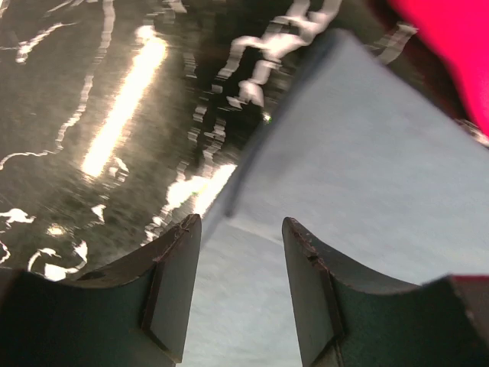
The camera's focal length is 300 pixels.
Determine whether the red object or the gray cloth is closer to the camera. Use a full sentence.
From the camera's viewpoint, the closer of the red object and the gray cloth is the red object.
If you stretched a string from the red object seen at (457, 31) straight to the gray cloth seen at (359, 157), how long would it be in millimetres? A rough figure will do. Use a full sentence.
The segment joining the red object seen at (457, 31) and the gray cloth seen at (359, 157) has a length of 75 mm.
